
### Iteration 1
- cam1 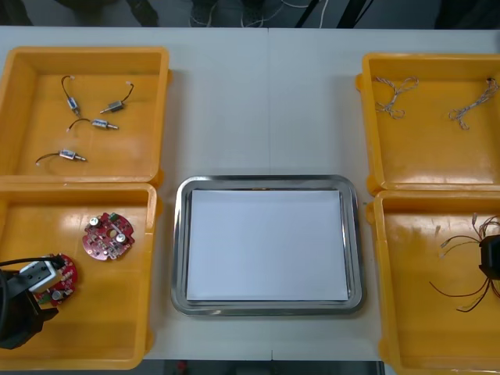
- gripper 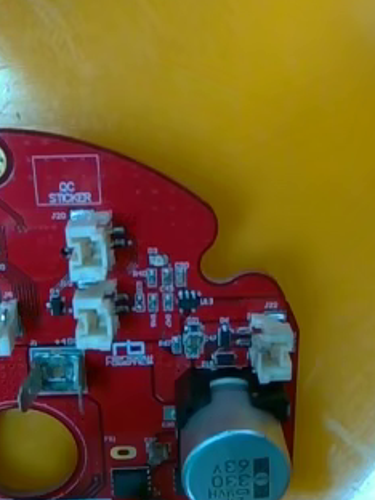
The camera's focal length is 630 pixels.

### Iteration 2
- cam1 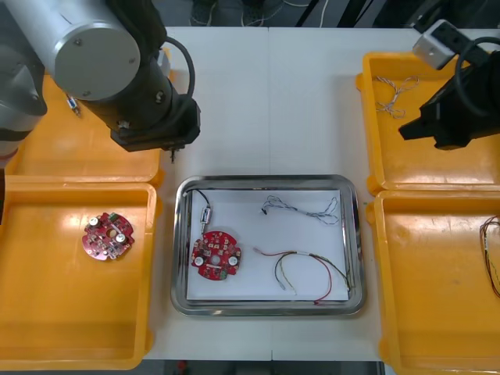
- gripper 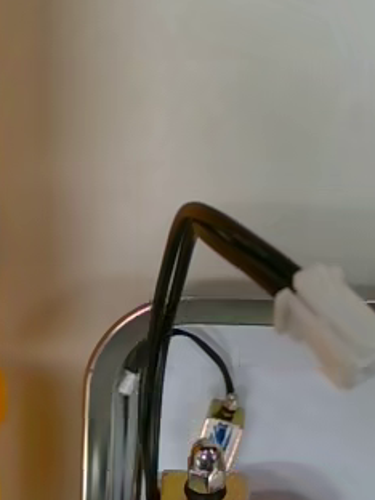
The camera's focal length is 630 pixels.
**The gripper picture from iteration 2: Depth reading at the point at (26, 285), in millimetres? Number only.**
248

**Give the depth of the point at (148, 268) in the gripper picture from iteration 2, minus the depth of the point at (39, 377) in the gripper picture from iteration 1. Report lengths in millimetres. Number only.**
152

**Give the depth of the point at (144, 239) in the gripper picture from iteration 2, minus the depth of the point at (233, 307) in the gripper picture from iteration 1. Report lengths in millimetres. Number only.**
149

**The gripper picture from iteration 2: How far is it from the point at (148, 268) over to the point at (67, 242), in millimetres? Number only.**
33

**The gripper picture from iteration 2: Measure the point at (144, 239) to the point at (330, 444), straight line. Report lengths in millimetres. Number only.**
131

